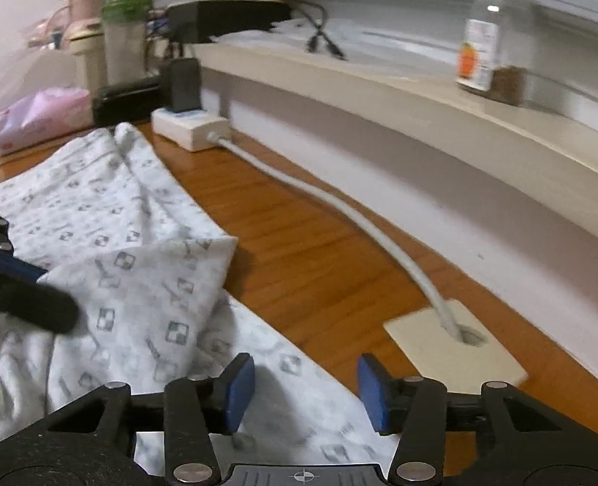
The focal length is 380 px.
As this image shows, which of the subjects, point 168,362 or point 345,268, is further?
point 345,268

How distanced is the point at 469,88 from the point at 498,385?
198 millimetres

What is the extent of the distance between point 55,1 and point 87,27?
1094 millimetres

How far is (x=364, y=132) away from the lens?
11.53 inches

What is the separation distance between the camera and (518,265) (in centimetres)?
20.8

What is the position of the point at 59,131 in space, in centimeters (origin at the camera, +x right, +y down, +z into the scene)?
(-35.2, -17.1, 46.4)

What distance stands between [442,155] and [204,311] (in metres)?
0.180

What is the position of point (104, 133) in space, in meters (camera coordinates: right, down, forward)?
(-0.200, -0.115, 0.344)

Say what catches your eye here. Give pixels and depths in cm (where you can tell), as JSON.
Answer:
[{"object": "cable plate", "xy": [455, 354]}, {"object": "power strip", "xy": [191, 125], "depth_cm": 39.7}, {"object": "grey cable", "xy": [385, 241]}]

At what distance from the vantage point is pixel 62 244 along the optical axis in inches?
8.93

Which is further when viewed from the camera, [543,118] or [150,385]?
[543,118]

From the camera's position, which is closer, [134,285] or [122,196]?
[134,285]

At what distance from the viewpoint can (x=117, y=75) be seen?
597 millimetres

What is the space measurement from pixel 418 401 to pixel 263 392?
88 mm

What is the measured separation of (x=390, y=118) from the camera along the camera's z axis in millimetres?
212

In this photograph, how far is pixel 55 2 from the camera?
1.182 meters

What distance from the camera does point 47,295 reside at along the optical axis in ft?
0.449

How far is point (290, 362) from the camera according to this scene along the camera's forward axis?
167mm
